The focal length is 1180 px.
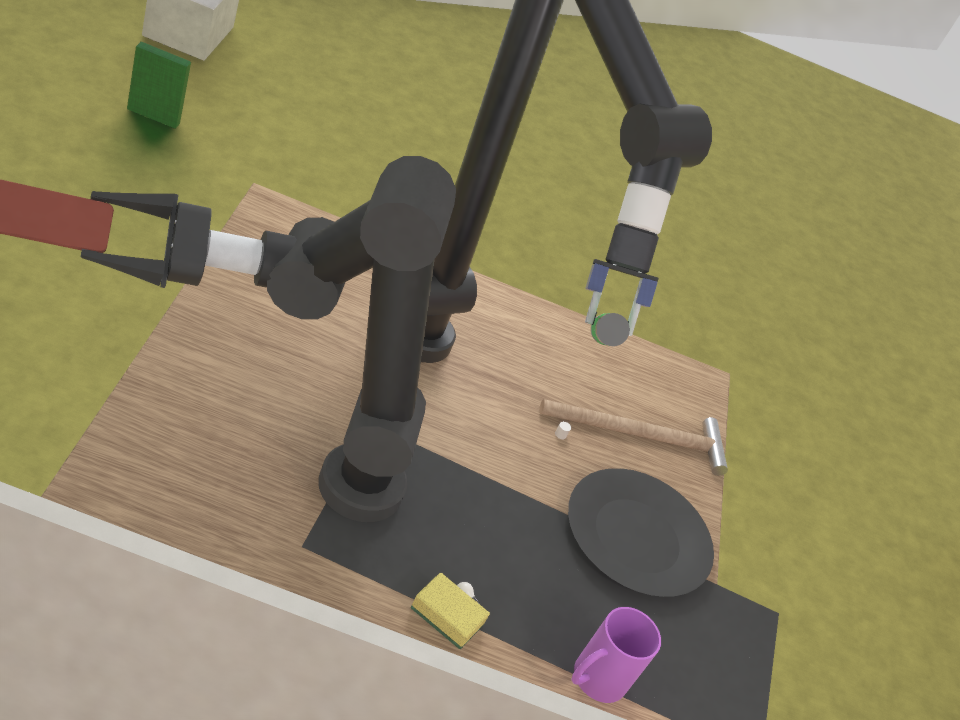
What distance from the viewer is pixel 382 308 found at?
1.447 meters

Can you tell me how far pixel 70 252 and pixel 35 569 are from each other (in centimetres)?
234.5

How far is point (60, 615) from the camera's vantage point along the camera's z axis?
1.089 meters

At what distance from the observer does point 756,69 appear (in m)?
5.531

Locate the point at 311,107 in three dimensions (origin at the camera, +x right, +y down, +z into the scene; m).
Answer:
(-0.585, -0.877, 4.108)

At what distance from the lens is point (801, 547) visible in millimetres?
3335

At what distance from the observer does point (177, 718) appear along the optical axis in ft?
3.809

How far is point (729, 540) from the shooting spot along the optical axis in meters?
3.262

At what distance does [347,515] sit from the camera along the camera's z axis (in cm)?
166.1

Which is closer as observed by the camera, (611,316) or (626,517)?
(611,316)

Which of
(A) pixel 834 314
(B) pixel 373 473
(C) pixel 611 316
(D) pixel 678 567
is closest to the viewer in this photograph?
(C) pixel 611 316

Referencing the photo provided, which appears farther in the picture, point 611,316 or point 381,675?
point 611,316

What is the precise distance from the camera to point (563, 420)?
6.425ft

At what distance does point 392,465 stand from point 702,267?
9.141ft

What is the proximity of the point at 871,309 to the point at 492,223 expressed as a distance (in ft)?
4.850

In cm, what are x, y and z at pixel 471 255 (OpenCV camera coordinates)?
(-1.3, -16.3, 184.1)

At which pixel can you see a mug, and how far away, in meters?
[610, 664], 1.537 meters

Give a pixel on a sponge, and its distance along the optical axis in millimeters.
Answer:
(450, 610), 1575 millimeters

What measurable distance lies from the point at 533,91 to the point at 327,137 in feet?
3.440
